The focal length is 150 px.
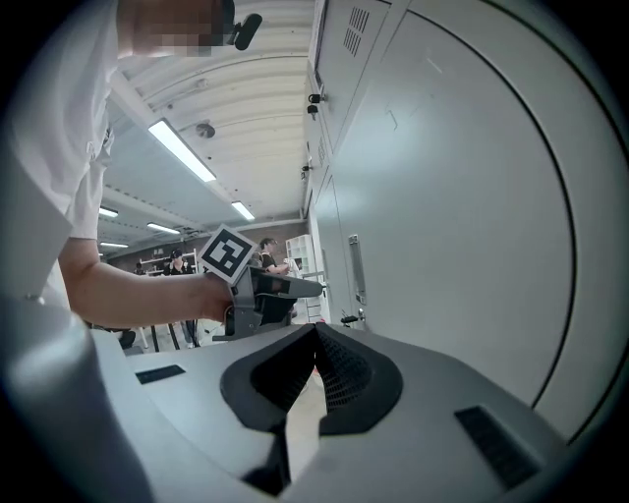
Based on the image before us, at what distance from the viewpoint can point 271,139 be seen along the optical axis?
5.791ft

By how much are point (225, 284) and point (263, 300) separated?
0.227 feet

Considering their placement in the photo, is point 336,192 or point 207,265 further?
point 336,192

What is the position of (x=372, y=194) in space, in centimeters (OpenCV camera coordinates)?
(6.6, -6.5, 15.8)

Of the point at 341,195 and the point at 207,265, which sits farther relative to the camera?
the point at 341,195

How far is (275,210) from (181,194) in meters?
2.670

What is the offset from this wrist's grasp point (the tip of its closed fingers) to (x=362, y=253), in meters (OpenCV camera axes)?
(0.076, -0.048, 0.105)

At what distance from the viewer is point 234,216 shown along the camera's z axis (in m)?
4.142

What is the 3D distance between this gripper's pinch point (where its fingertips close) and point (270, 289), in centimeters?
11.3

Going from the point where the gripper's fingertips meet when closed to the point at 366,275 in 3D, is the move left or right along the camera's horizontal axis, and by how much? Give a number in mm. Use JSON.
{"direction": "right", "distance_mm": 81}

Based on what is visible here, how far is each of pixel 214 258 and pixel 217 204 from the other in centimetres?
397.7

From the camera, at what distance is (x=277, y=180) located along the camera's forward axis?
2.877 metres

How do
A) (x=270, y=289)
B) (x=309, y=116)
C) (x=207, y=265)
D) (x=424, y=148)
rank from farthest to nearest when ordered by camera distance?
(x=309, y=116) → (x=270, y=289) → (x=207, y=265) → (x=424, y=148)

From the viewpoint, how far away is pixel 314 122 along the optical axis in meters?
0.366

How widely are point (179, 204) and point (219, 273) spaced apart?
409.5cm

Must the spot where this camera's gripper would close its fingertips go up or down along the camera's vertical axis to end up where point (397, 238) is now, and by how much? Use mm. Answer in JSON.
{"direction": "up", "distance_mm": 64}

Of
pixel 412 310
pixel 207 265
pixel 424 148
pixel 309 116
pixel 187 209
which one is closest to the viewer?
pixel 424 148

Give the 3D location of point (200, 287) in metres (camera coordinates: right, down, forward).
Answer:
(-0.152, 0.049, 0.166)

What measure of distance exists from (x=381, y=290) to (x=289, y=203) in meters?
4.373

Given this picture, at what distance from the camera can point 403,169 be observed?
4.02 inches

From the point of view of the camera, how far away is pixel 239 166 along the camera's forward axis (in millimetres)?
2170

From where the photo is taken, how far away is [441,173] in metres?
0.069

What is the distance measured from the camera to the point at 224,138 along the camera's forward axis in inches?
58.95

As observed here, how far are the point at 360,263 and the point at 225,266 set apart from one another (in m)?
0.191

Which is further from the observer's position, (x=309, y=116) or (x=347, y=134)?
(x=309, y=116)

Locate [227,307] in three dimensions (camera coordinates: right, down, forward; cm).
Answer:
(-12.1, 7.9, 18.0)

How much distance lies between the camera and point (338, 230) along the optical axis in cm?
31.4
